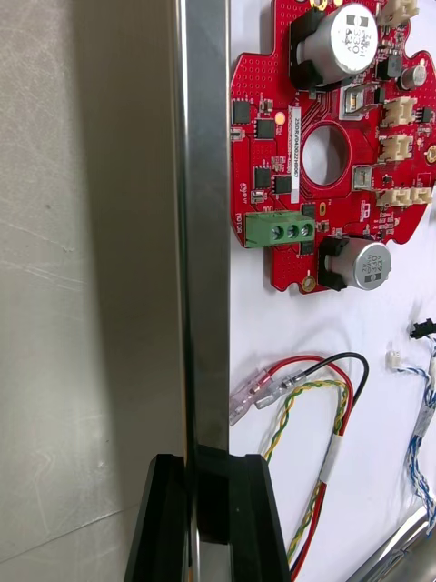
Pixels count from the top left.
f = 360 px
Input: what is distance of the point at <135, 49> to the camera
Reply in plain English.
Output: Looking through the camera, the point at <135, 49> is about 3.8 inches away.
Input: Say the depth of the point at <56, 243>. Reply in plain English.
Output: From where the picture was taken, the point at <56, 243> is about 3.8 inches away.
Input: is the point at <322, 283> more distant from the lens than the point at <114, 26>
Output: Yes
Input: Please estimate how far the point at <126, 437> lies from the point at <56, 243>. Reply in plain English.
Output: The distance from the point at <126, 437> to the point at <56, 243> is 2.8 inches.
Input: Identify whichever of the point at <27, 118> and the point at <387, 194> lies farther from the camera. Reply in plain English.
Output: Comparing how far the point at <27, 118> and the point at <387, 194> are from the camera, the farther is the point at <387, 194>.
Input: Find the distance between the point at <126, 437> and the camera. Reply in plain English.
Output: The distance between the camera and the point at <126, 437> comes out to 4.9 inches.
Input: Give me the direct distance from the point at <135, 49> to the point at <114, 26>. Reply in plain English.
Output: A straight line from the point at <135, 49> to the point at <114, 26> would be 0.3 inches long.
